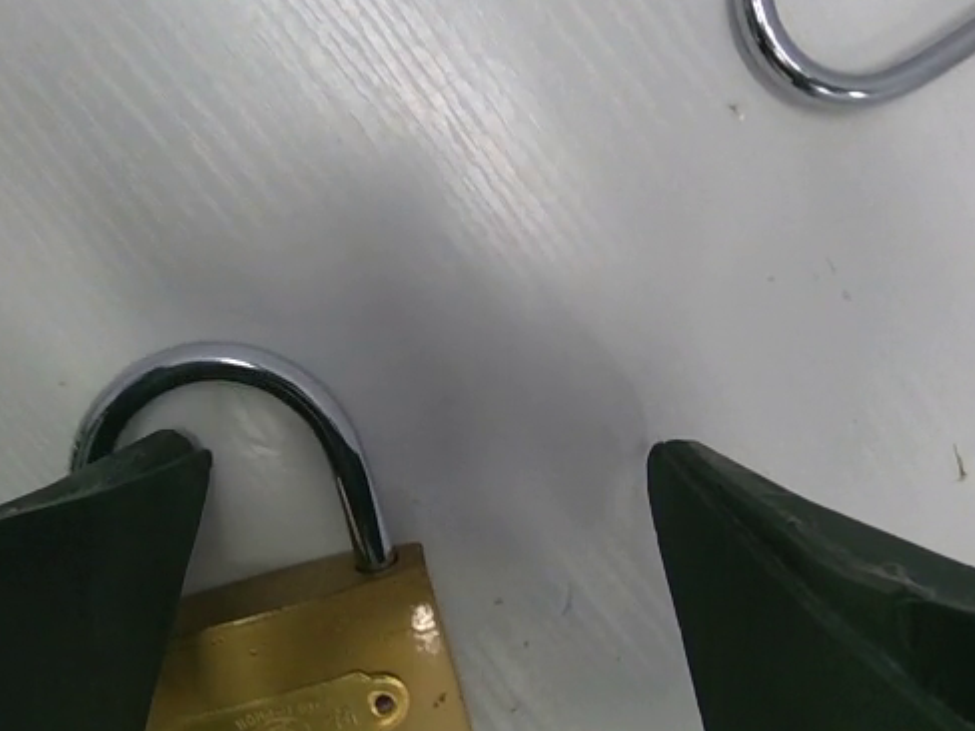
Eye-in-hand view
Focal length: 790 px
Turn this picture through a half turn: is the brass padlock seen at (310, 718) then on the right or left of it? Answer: right
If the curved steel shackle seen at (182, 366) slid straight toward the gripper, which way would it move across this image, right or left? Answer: right
